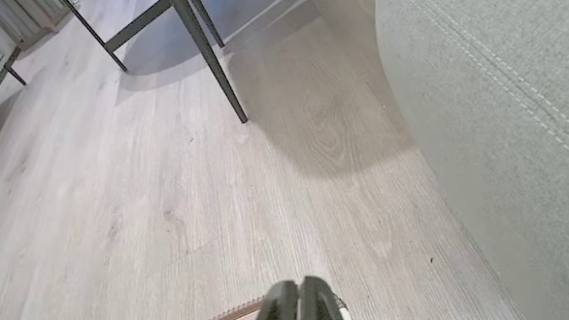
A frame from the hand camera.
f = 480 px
Input: how far away is the spot at (320, 16) from the camera in this shot
Report lengths in m.
Output: 1.29
Input: How far is the spot at (272, 163) from me, looking through this camera? Report lengths in m.
Output: 0.95
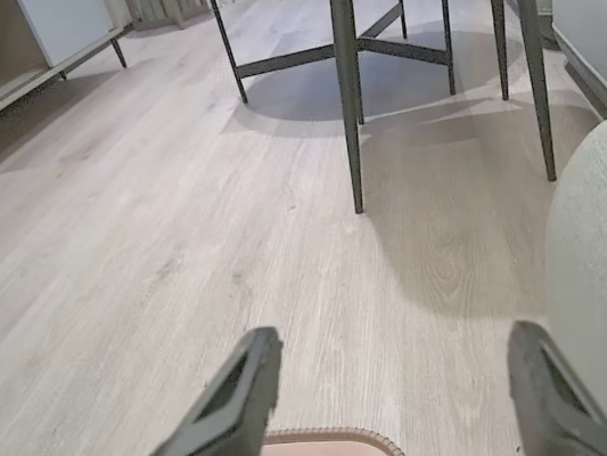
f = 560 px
Input: how far away is the spot at (303, 265) from the camera in this shot
Report lengths in m.
Output: 1.03
Input: How far is the spot at (485, 163) from me, looking through this camera? Report lengths in m.
Output: 1.17
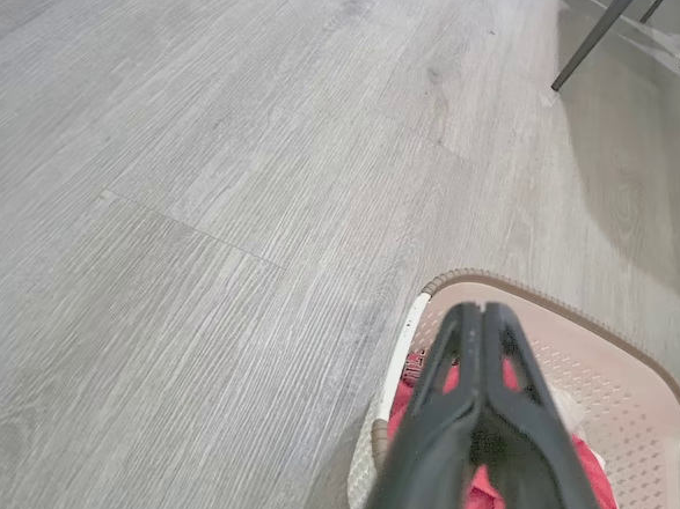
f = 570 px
Input: how far away is the spot at (293, 452) from the camera in this shot
Report lengths in m.
Output: 0.52
Input: How far is the spot at (195, 94) from me, looking through this camera? Report lengths in m.
Output: 0.73
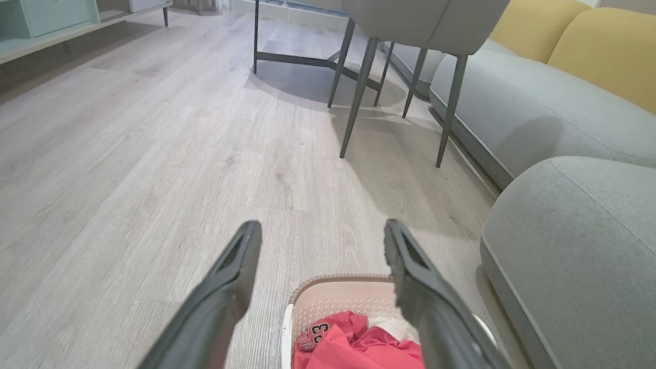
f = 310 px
Input: how far away is the spot at (250, 137) from the camera in this shot
Report lengths in m.
Output: 1.14
Input: How far is the spot at (304, 212) from me, looking through this camera? Report lengths in m.
Output: 0.86
